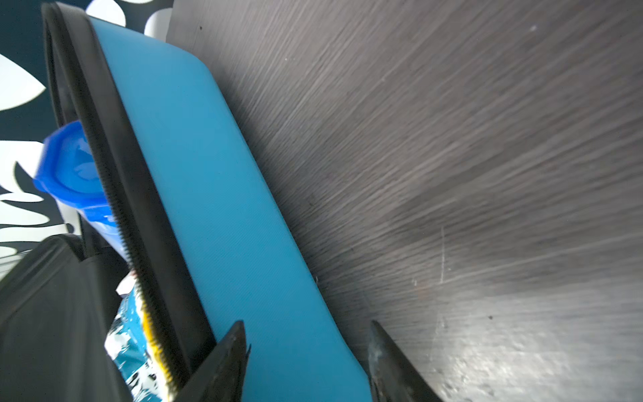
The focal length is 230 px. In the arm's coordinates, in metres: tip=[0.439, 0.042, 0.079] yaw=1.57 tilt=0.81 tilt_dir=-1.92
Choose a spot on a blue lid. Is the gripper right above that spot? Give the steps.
Blue lid: pixel (65, 175)
Spot straight below the gripper: (378, 272)
Offset right in the picture: about -0.163 m
Offset up in the picture: about 0.055 m
Picture right, in the arm's axes = (cos(yaw), sin(yaw)) = (cos(1.57), sin(1.57)) = (0.001, 1.000)
Picture up, in the arm's axes = (-sin(yaw), cos(yaw)) = (-1.000, 0.001)
Move = offset right * picture right + offset up * picture up = -0.163 * (0.001, 1.000) + 0.055 * (-1.000, 0.001) = (-0.055, -0.163) m
Target = tip + move = (0.439, 0.042) + (-0.055, -0.163) = (0.384, -0.121) m
Length of the move = sqrt((-0.055)^2 + (-0.163)^2) = 0.172 m
Lined up (within 0.02 m)? 0.172 >= 0.02, so no
